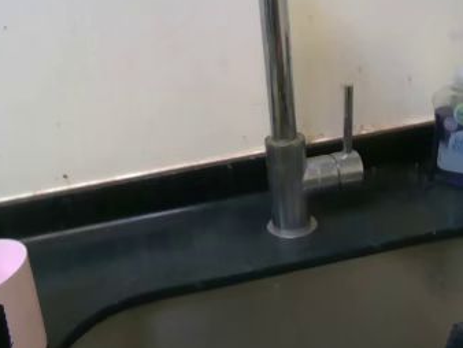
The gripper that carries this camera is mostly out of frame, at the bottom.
hand lateral shift for the chrome faucet at (299, 174): 63 millimetres right.
the chrome faucet at (299, 174) forward distance from tips along the gripper's axis: 301 millimetres.
